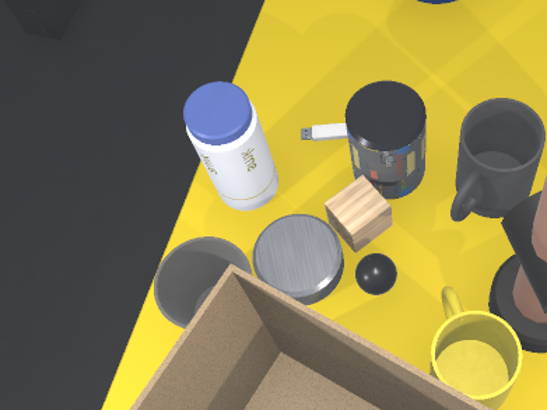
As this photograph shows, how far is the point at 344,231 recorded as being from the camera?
2.520 feet

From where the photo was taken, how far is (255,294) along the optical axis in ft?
1.93

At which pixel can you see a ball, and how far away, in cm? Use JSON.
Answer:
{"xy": [375, 273], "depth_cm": 73.8}

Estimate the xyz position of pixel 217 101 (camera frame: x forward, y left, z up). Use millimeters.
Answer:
(713, 47, 89)

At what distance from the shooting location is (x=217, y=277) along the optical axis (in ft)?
2.58

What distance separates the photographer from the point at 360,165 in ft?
2.52

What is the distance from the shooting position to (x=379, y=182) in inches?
30.48

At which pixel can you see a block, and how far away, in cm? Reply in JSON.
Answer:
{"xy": [358, 213], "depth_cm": 75.7}

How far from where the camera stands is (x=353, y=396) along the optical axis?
730 millimetres

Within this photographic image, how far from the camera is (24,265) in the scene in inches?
73.10

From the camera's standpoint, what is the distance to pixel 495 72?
853mm

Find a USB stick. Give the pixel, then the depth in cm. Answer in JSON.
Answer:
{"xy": [325, 132], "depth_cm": 84.6}
